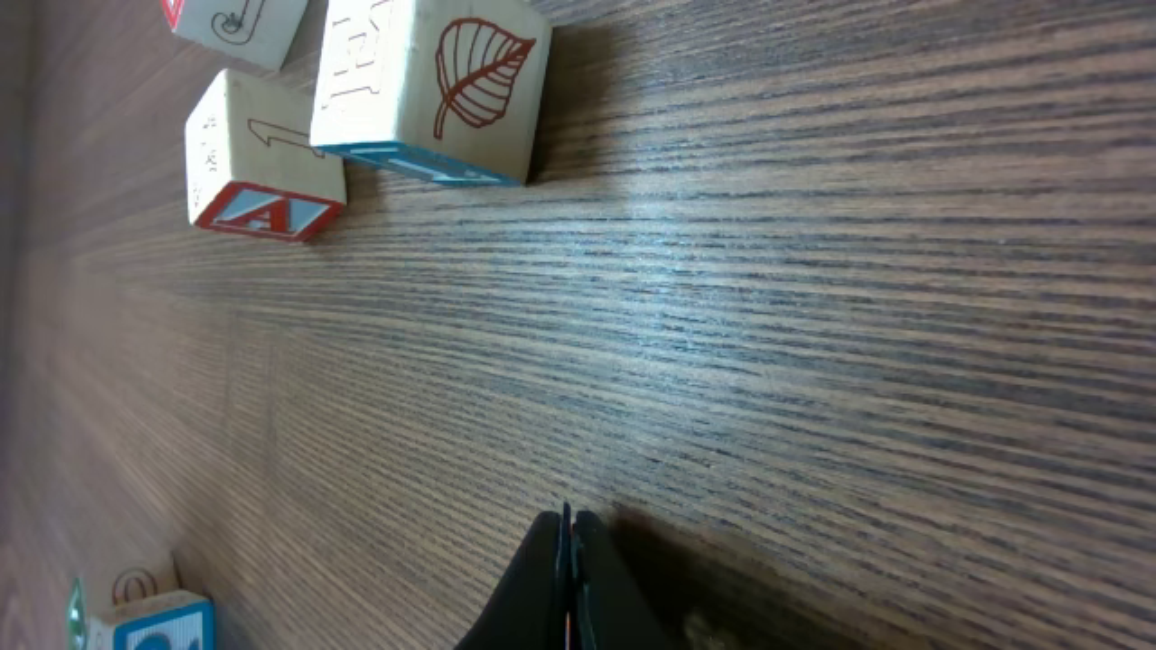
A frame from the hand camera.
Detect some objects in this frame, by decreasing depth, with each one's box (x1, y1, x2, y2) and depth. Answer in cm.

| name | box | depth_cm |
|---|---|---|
| white wooden block | [184, 70, 347, 242] | 13.9 |
| white wooden block | [311, 0, 551, 186] | 9.3 |

